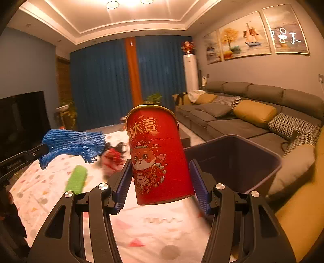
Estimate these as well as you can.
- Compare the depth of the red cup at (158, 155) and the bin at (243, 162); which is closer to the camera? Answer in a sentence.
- Looking at the red cup at (158, 155) and the bin at (243, 162), the camera sits closer to the red cup.
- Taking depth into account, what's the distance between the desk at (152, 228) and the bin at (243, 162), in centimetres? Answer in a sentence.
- The actual distance between the desk at (152, 228) and the bin at (243, 162) is close to 32.8 cm.
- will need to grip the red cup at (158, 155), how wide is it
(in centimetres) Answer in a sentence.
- The red cup at (158, 155) measures 4.4 cm across.
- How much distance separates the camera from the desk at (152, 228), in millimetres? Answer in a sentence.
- Looking through the camera, the desk at (152, 228) is about 186 mm away.
